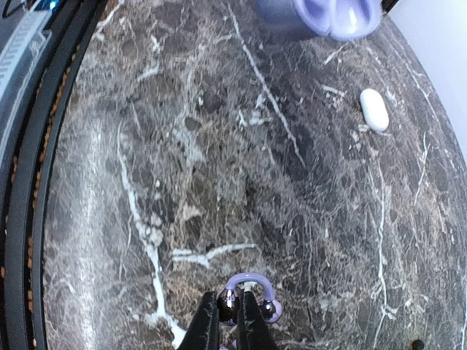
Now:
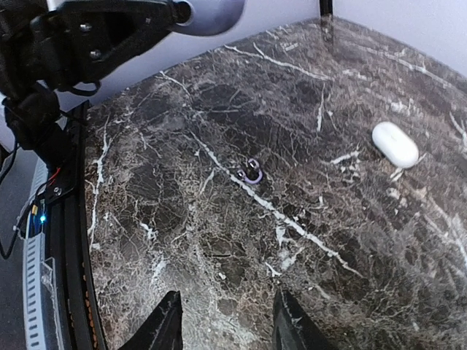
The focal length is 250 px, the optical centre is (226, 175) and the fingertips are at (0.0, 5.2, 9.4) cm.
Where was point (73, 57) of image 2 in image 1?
out of view
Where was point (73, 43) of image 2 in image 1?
out of view
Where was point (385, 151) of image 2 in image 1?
[364, 108]
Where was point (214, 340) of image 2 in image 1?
[167, 144]
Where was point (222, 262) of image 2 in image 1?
[205, 92]
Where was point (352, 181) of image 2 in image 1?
[330, 107]
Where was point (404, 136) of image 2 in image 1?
[384, 110]
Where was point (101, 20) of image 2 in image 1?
out of view
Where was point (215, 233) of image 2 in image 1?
[210, 72]
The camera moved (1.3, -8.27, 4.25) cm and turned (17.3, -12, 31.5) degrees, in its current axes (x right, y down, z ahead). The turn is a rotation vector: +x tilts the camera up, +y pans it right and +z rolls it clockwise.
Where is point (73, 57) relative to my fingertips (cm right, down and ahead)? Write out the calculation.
In image 1: out of view, so can't triangulate
Depth by eye ≈ 14.2 cm
Right of the camera ≈ -11.0 cm
Down from the camera ≈ -8.5 cm
From the fingertips = (right, down, depth) − fingertips = (-11.0, -8.5, 14.2) − (0.0, 5.2, 9.4) = (-11.0, -13.7, 4.8) cm
Between the fingers? no
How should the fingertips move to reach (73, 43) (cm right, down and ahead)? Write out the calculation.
In image 1: out of view, so can't triangulate
Depth by eye ≈ 13.3 cm
Right of the camera ≈ -10.5 cm
Down from the camera ≈ -9.1 cm
From the fingertips = (right, down, depth) − fingertips = (-10.5, -9.1, 13.3) − (0.0, 5.2, 9.4) = (-10.5, -14.3, 3.9) cm
Between the fingers? no
